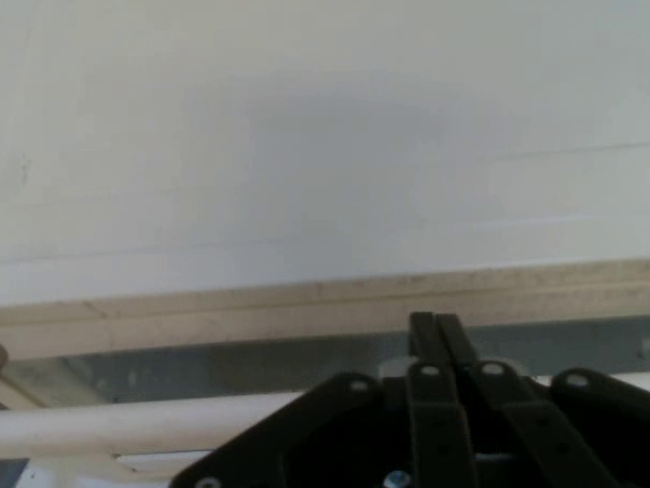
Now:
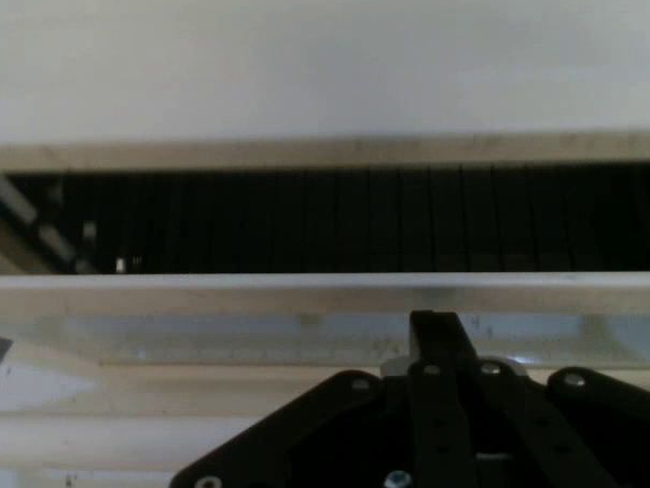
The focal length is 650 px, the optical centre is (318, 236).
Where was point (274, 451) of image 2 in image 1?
on the gripper
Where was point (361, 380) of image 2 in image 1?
on the gripper
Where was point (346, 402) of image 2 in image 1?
on the gripper
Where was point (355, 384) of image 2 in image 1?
on the gripper
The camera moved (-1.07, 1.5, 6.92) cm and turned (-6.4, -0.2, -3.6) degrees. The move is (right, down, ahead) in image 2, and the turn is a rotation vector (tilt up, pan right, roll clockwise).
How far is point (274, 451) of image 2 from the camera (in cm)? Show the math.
In image 1: it moves with the camera, so can't triangulate
Estimated depth: about 11.0 cm
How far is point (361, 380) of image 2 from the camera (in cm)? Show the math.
In image 1: it moves with the camera, so can't triangulate
Estimated depth: about 13.4 cm
